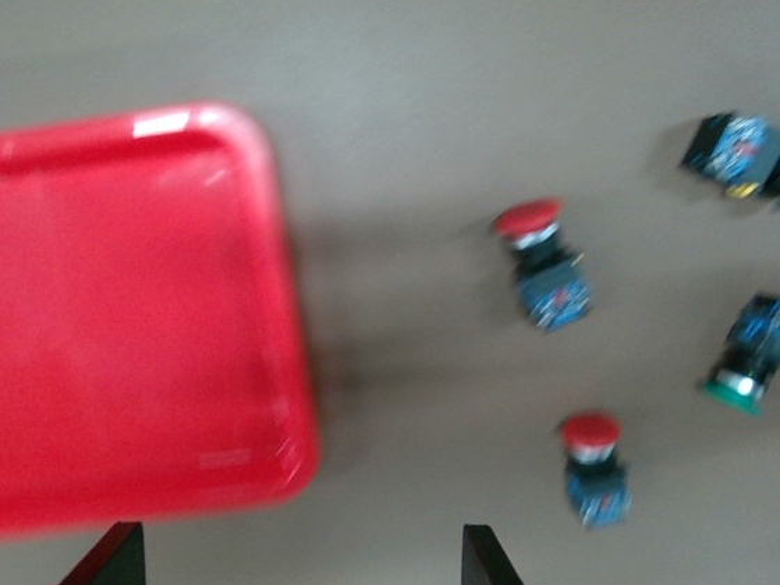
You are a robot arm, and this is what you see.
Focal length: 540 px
> Would you say the gripper sits to the left of the red tray at (98, 361)?
No.
> To place the red button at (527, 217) at the red tray at (98, 361), would a person move it down or up in the picture?
Down.
> Looking at this shot, is the red button on the right side of the fingertips?
Yes.
